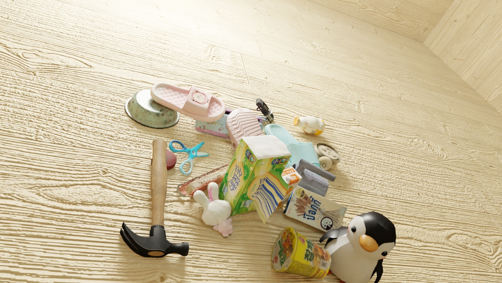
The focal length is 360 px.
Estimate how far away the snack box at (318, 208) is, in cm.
93.6
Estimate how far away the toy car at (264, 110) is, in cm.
123.2
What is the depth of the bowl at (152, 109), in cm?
103.9
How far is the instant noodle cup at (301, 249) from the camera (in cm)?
79.7
